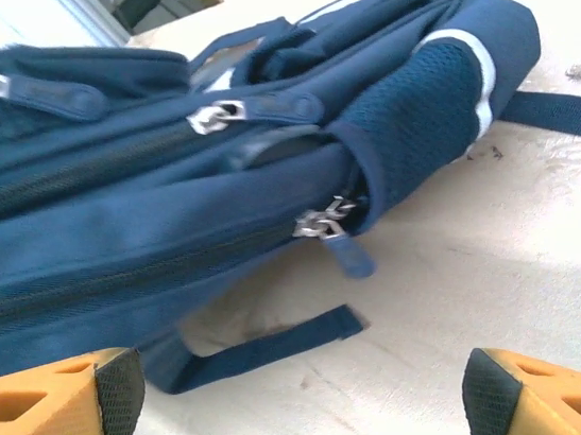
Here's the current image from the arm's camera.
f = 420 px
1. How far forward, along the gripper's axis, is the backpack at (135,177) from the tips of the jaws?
9.5 centimeters
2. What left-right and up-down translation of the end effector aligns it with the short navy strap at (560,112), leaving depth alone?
right by 15.4 centimeters / up by 2.1 centimeters
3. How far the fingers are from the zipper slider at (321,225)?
10.3 centimeters
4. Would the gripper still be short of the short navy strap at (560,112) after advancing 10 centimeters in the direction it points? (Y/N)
Y
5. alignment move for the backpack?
left by 7.2 centimeters / up by 1.2 centimeters
